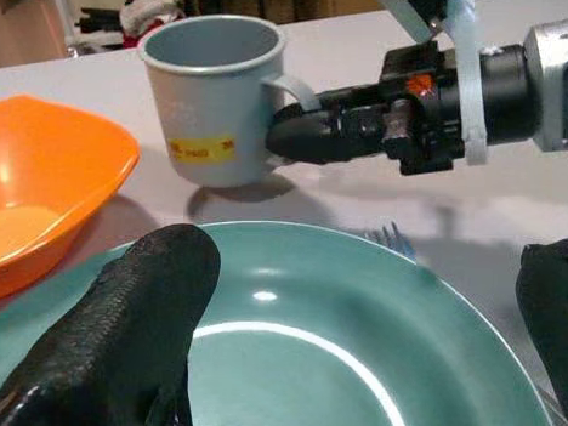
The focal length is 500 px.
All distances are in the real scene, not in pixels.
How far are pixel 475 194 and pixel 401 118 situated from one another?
4.49 inches

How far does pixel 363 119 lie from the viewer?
23.8 cm

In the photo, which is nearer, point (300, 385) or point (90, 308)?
point (90, 308)

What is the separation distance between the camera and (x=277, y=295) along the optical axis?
227 millimetres

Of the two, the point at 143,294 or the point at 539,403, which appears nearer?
the point at 143,294

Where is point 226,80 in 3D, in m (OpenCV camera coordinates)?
(-0.030, -0.069, 0.260)

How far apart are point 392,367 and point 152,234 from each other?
14.0 cm

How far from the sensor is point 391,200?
0.307 meters

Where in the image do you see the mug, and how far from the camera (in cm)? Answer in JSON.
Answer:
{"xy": [210, 94], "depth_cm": 26.3}

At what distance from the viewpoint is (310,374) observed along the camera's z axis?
0.671 ft

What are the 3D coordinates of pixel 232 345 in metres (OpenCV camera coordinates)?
(-0.022, 0.058, 0.218)

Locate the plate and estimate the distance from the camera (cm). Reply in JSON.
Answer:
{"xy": [331, 386], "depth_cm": 19.9}

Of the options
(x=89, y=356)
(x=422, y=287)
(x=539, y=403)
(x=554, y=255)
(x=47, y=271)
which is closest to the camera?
(x=89, y=356)

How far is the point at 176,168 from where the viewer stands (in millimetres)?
308

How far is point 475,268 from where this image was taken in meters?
0.253

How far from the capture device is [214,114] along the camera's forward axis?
27.1 cm

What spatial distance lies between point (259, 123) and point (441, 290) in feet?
0.456

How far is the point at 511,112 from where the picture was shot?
0.212 metres

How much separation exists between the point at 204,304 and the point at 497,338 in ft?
0.433
